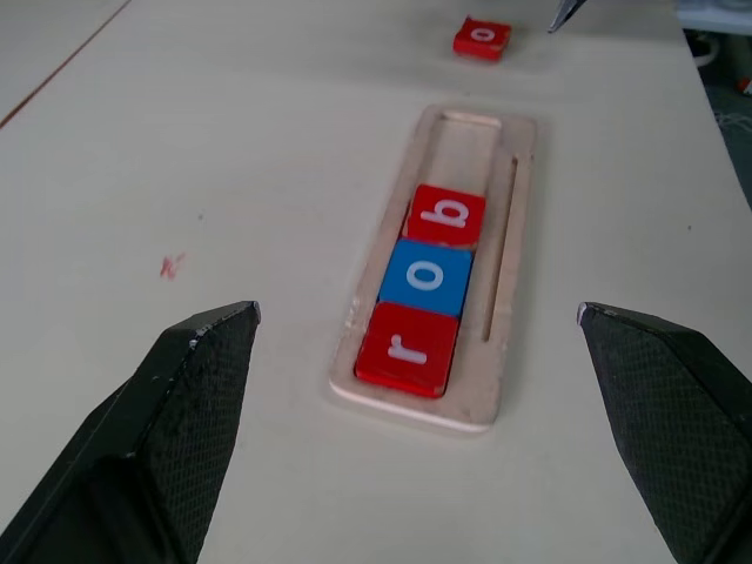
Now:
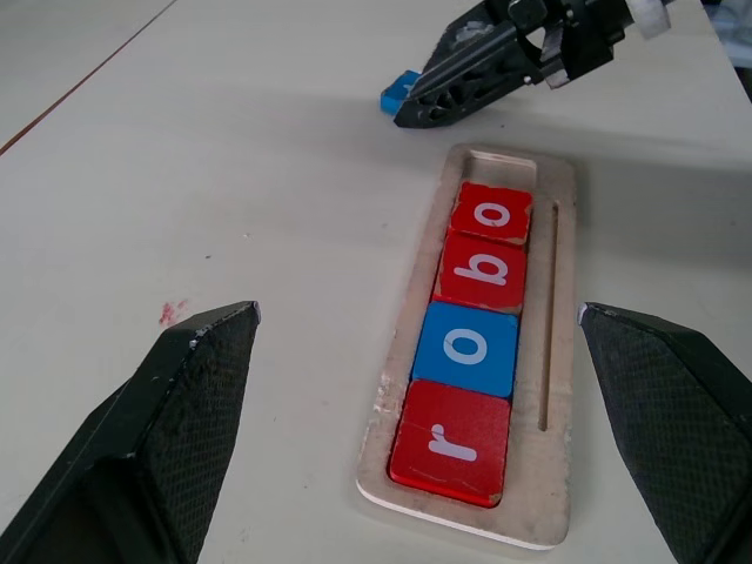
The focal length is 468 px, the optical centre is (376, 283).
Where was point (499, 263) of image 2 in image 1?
[461, 208]
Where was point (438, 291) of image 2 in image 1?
[405, 232]
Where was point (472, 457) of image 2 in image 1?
[423, 360]
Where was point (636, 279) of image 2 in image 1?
[580, 221]
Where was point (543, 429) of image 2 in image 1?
[485, 340]
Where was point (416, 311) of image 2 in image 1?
[385, 248]
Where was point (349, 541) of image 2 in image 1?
[322, 422]
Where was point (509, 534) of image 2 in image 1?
[450, 417]
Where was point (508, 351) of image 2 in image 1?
[460, 279]
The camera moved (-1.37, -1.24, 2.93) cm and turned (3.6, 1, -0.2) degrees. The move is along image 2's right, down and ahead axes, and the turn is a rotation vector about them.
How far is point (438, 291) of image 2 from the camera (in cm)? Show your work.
Match in image 1: (405, 232)
Lens distortion: small
Without the rotation = (405, 232) rotated by (-3.6, -1, 0.2) degrees = (397, 262)
Parallax in x = 397 - 438 = -41 px
Pixels from centre = 397 - 376 = 21 px
Depth = (focal length × move right - pixels from centre × move ahead) / parallax = (468 × (-1.37) - 21 × 2.93) / (-41) = (-641.16 - 61.53) / (-41) = -702.69 / (-41) = 17.1 cm
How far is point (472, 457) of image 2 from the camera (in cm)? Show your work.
Match in image 1: (423, 360)
Lens distortion: small
Without the rotation = (423, 360) rotated by (-3.6, -1, 0.2) degrees = (415, 391)
Parallax in y = 391 - 457 = -66 px
Pixels from centre = 391 - 283 = 108 px
Depth = (focal length × move down - pixels from centre × move ahead) / parallax = (468 × (-1.24) - 108 × 2.93) / (-66) = (-580.32 - 316.44) / (-66) = -896.76 / (-66) = 13.6 cm
